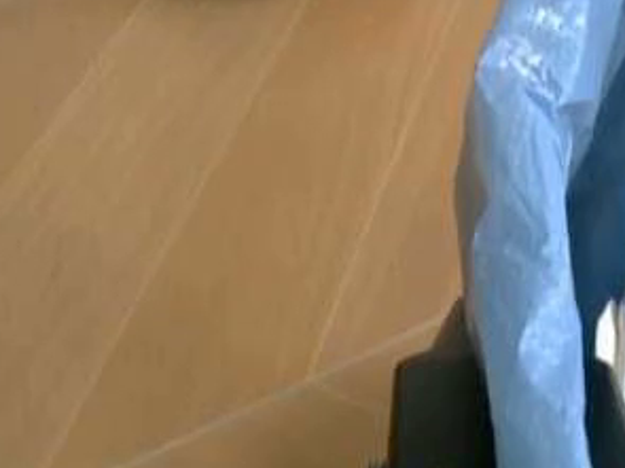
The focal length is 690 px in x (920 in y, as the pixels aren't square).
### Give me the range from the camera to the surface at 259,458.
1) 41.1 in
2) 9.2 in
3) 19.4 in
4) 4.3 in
3)

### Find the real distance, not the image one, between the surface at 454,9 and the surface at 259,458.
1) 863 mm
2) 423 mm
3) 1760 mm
2)

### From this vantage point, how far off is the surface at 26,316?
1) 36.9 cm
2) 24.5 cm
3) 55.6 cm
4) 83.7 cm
3)

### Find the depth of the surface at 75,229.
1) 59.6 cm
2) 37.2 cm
1)

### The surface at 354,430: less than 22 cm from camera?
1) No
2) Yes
1)

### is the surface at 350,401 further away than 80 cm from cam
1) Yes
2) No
2)

